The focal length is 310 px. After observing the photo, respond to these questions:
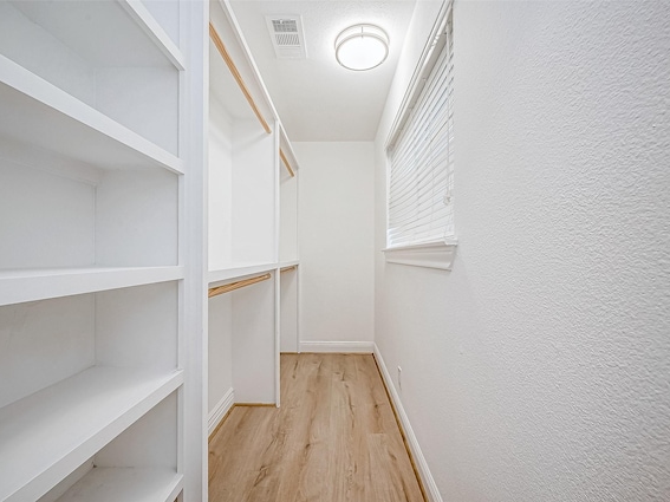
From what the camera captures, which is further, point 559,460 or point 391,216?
point 391,216

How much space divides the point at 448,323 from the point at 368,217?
7.82 feet

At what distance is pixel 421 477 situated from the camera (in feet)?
4.45

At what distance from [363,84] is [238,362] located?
219cm

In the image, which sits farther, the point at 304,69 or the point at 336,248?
the point at 336,248

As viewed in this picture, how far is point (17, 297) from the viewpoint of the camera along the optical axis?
17.0 inches

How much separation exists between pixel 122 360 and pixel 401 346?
1455 mm

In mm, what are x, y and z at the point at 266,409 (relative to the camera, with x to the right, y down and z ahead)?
(-450, 1037, 2044)

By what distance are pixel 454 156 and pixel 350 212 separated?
233 centimetres

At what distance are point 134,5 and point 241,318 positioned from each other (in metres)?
1.74

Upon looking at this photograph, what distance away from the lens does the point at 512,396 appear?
2.23 ft

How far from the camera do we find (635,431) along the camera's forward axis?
1.29 ft

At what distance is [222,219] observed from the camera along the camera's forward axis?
75.3 inches

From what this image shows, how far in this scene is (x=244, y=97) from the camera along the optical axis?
1609 mm

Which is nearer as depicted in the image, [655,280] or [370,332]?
[655,280]

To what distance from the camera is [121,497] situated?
0.75 metres

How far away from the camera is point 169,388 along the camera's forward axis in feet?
2.62

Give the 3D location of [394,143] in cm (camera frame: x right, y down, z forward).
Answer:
(45, -83, 239)

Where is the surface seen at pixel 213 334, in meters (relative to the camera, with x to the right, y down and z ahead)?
(-0.71, 0.49, 1.81)

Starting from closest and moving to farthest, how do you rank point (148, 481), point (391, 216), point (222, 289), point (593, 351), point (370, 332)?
point (593, 351), point (148, 481), point (222, 289), point (391, 216), point (370, 332)

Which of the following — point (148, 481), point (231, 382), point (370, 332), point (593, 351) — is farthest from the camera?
point (370, 332)

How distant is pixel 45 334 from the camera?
73 centimetres

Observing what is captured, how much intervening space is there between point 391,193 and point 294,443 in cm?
184
